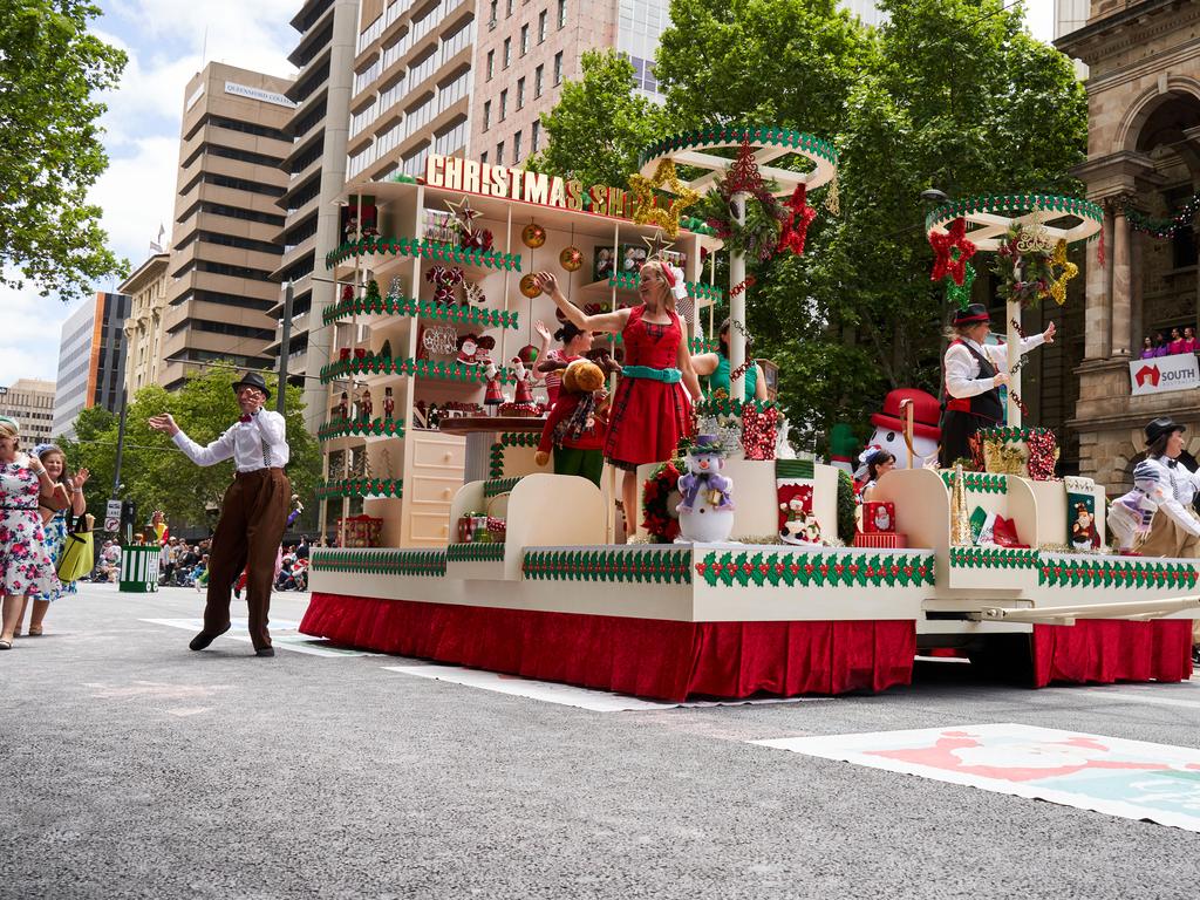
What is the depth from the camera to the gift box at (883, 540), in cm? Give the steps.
Edges: (854, 540), (906, 540)
Actual span parallel to the image plane ≈ 35.8 cm
Span in the image = 906 - 854 = 52 px
Focal length ≈ 1160 px
Distance = focal length · actual span / span in the image = 1160 · 35.8 / 52 = 798.6 cm
